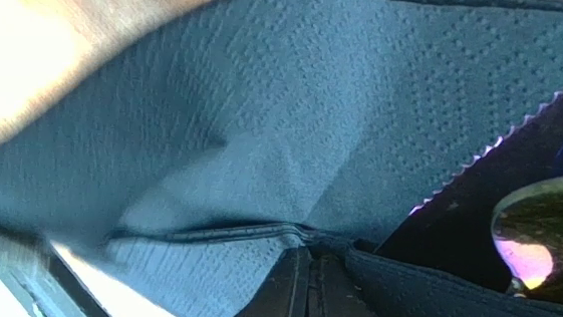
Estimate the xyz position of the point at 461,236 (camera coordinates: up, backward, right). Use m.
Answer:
(-0.013, -0.107, 0.030)

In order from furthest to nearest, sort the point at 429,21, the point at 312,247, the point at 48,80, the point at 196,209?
the point at 48,80, the point at 196,209, the point at 312,247, the point at 429,21

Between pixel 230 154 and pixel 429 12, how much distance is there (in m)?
0.063

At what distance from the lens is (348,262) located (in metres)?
0.128

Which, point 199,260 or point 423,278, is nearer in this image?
point 423,278

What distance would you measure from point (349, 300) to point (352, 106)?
33 mm

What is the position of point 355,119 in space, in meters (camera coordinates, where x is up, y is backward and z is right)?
(0.007, -0.112, 0.013)

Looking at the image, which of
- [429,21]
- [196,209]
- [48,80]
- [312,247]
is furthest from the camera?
[48,80]

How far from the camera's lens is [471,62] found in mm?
90

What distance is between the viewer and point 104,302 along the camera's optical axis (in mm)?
317

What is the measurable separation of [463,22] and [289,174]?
55 millimetres

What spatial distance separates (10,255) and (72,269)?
0.186 metres

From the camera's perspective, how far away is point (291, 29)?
0.113 m

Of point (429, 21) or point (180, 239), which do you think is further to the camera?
point (180, 239)

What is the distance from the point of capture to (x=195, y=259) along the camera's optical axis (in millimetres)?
168

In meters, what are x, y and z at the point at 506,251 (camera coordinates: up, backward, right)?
(-0.015, -0.099, 0.035)

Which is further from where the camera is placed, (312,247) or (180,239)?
(180,239)

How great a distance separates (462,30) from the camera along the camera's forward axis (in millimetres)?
89

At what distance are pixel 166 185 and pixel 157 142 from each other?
14 millimetres

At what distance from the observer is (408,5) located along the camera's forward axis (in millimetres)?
93

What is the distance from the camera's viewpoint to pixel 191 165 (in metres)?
0.151

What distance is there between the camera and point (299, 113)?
12.2cm

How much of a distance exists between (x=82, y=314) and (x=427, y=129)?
1.007 ft
